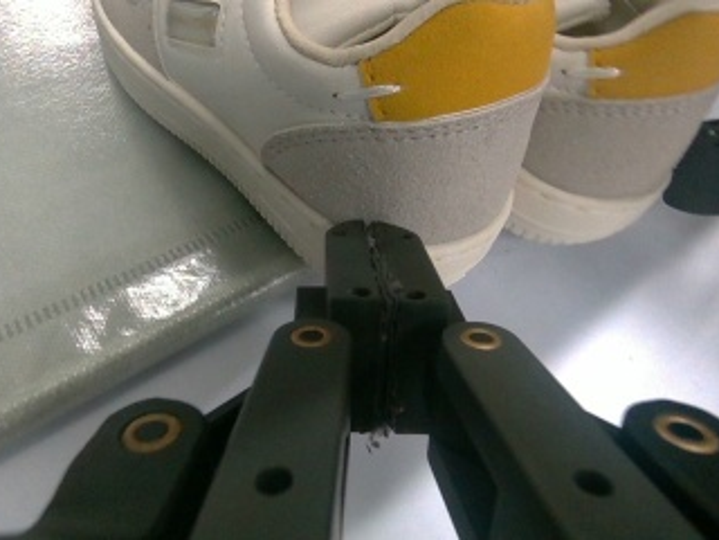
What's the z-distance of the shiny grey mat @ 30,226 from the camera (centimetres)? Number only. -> 12.8
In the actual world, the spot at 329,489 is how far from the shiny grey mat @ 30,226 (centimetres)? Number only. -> 12.2
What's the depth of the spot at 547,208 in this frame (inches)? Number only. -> 5.6
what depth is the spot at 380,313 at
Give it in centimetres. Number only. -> 8.1
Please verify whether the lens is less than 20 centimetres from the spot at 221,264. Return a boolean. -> true
